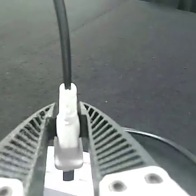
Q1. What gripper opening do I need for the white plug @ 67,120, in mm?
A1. 12 mm.

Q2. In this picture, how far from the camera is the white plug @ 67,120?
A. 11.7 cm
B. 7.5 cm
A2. A

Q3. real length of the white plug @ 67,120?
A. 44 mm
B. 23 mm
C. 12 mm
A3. A

